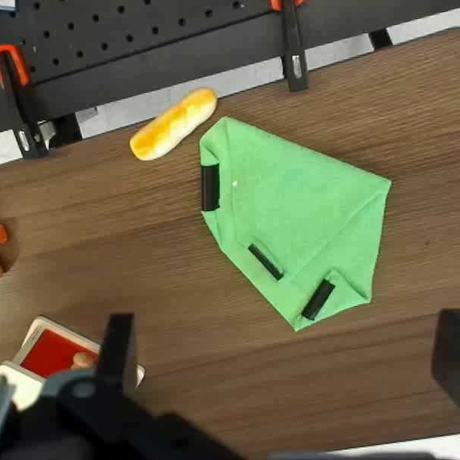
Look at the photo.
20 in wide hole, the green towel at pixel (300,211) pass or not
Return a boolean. True
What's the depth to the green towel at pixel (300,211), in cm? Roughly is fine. 57
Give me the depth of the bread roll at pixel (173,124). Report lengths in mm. 557
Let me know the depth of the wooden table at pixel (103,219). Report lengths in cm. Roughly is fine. 62
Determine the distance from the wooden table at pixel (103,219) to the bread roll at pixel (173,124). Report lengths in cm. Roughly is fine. 14
